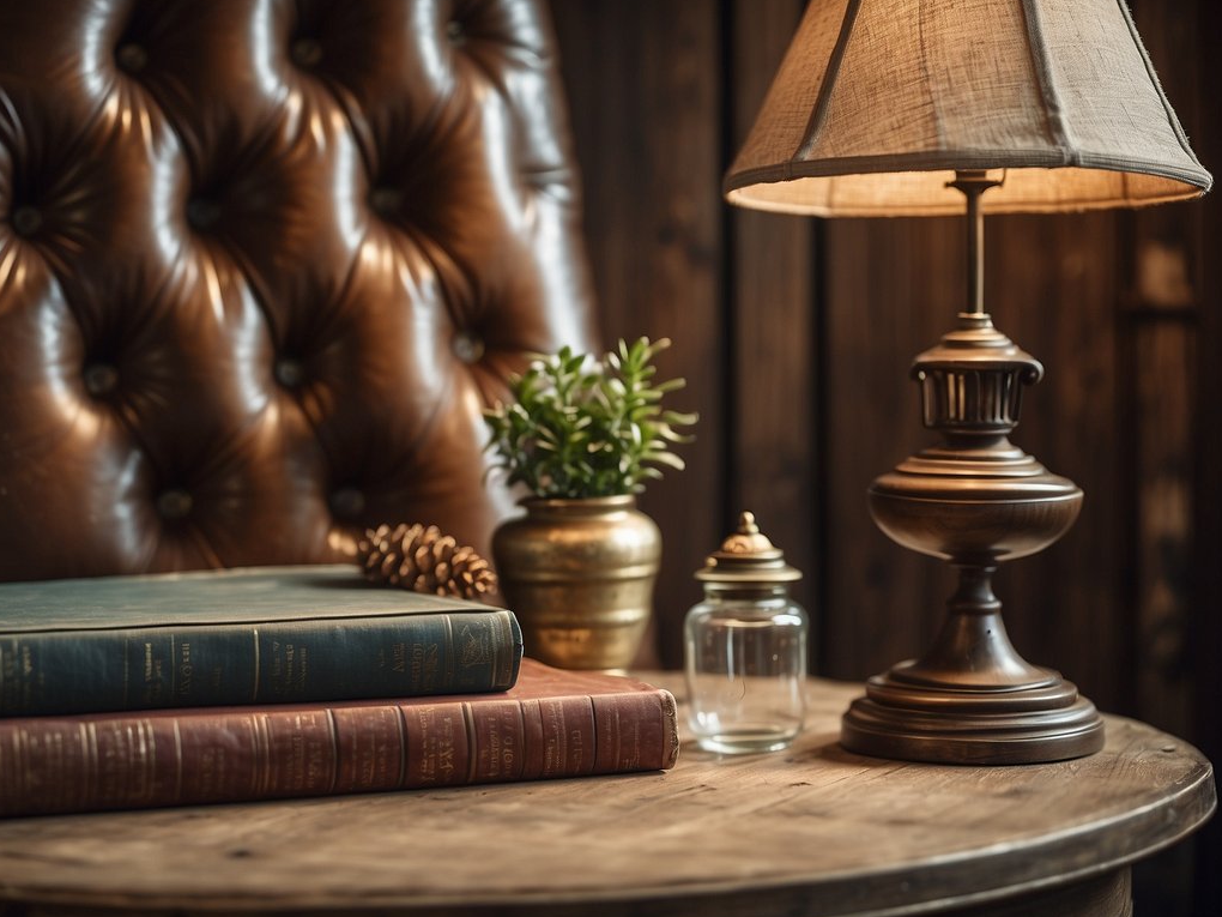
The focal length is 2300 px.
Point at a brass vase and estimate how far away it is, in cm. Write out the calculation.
Pixel: (580, 579)
Edge pixels: (562, 498), (597, 669)
Span in the image = sqrt((597 - 562)^2 + (669 - 498)^2) = 175 px
Physical span ≈ 7.9 cm
Depth = focal length * physical span / span in the image = 2300 * 7.9 / 175 = 103.8 cm
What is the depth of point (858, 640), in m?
1.325
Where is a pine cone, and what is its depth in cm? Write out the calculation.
Pixel: (424, 562)
Edge pixels: (357, 544), (497, 580)
Span in the image = sqrt((497 - 357)^2 + (580 - 544)^2) = 145 px
Physical span ≈ 6.4 cm
Depth = focal length * physical span / span in the image = 2300 * 6.4 / 145 = 101.5 cm
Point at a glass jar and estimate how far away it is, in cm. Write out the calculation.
Pixel: (746, 649)
Edge pixels: (744, 750), (746, 512)
Span in the image = sqrt((746 - 744)^2 + (750 - 512)^2) = 238 px
Physical span ≈ 10.3 cm
Depth = focal length * physical span / span in the image = 2300 * 10.3 / 238 = 99.5 cm
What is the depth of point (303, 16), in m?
1.181
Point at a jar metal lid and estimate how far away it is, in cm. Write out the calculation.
Pixel: (746, 559)
Edge pixels: (706, 557), (800, 572)
Span in the image = sqrt((800 - 706)^2 + (572 - 557)^2) = 95 px
Physical span ≈ 4.1 cm
Depth = focal length * physical span / span in the image = 2300 * 4.1 / 95 = 99.3 cm
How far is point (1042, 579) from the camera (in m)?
1.264
